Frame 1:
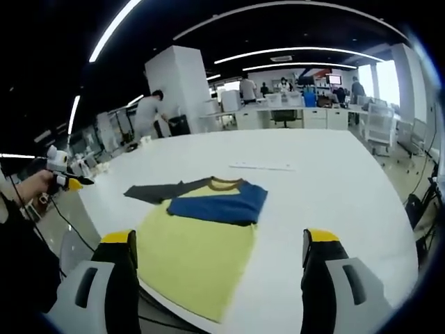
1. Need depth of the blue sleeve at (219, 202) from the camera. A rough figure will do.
About 45 centimetres.
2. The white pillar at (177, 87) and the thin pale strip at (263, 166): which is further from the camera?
It would be the white pillar.
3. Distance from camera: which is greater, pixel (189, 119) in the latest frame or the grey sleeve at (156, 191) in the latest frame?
Looks like pixel (189, 119) in the latest frame.
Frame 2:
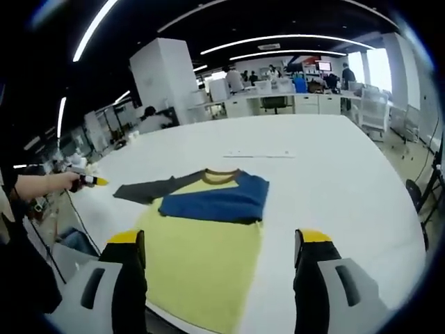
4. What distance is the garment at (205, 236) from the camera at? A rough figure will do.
The garment at (205, 236) sits about 31 centimetres away.
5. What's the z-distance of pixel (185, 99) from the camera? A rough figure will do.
288 centimetres from the camera.
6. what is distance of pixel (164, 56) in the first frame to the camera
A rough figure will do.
Close to 237 centimetres.
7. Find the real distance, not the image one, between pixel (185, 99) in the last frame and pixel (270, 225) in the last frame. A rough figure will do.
I'd say 315 centimetres.
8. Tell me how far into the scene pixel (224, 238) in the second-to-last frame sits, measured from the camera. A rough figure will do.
Estimated at 33 centimetres.
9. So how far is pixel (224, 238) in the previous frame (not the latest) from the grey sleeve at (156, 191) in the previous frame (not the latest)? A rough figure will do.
About 39 centimetres.
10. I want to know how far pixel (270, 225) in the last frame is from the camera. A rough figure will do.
Close to 29 centimetres.
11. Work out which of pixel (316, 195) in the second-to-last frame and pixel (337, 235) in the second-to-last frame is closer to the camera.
Pretty sure it's pixel (337, 235) in the second-to-last frame.
